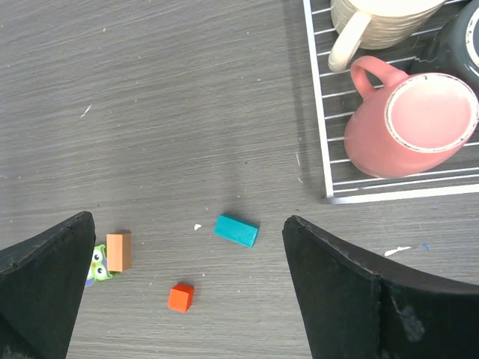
> Does moving the cream mug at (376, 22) to the image centre require decreasing its x-coordinate?
Yes.
> To have a horizontal scan of the image reach the cream mug before the orange block at (181, 293), should it begin at the right or left edge?
Right.
> Looking from the camera, where would a wedge on the teal block at (232, 228) stop it from drifting sideways into the mauve-pink cup, left or right?
Right.
> If you read the image row by row starting at the top edge, which of the cream mug or the orange block at (181, 293) comes up first?
The cream mug.
> If you ran a tape measure from the lens to each object, which of the mauve-pink cup or the orange block at (181, 293) would give the larger reading?
The orange block.
> If I poke the right side of the teal block at (232, 228), as seen in the image, does it move closer to the mauve-pink cup?
No.
